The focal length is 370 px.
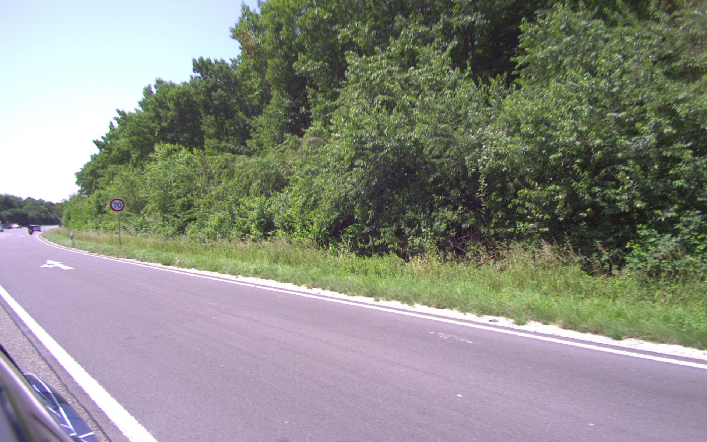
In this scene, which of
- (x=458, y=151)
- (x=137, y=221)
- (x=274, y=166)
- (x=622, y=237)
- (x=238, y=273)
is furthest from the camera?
(x=137, y=221)

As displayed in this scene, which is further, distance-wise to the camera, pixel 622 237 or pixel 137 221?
pixel 137 221

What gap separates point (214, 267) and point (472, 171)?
8.41 m

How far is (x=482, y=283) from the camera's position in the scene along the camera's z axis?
26.4ft

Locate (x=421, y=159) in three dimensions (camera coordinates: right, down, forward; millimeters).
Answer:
(2564, -2039, 12839)

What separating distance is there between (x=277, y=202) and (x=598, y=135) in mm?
12802

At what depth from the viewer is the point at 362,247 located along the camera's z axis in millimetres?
13166

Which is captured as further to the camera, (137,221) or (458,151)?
(137,221)

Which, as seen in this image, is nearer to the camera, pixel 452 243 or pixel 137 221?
pixel 452 243

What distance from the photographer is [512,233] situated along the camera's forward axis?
10.5m

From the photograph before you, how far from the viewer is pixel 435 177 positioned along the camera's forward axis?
1150 centimetres

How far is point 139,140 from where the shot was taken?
52465mm

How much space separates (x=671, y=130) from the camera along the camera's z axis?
7760mm

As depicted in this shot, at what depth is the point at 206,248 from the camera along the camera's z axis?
17.6 metres

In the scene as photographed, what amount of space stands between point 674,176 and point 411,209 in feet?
21.6

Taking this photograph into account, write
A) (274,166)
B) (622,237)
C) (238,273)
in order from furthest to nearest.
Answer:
(274,166) → (238,273) → (622,237)

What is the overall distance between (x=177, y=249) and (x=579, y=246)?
15793 millimetres

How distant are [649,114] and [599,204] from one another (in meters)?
2.56

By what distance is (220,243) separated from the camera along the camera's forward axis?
1620 cm

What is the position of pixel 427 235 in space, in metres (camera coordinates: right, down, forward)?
(2.51, 0.49, 11.67)

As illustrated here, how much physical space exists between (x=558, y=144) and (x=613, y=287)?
13.2 feet

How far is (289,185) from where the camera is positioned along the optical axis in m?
19.4

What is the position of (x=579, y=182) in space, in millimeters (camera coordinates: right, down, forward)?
(5415, -843, 8605)
